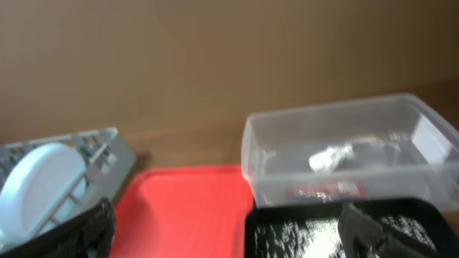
<question>How far is it, along the gripper's heading, from the fingertips to the black tray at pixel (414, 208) in cm? Roughly is fine. Spell it out.</question>
<answer>nineteen centimetres</answer>
<question>Should the end effector go left or right so it's aligned with the black tray?</question>
<answer>right</answer>
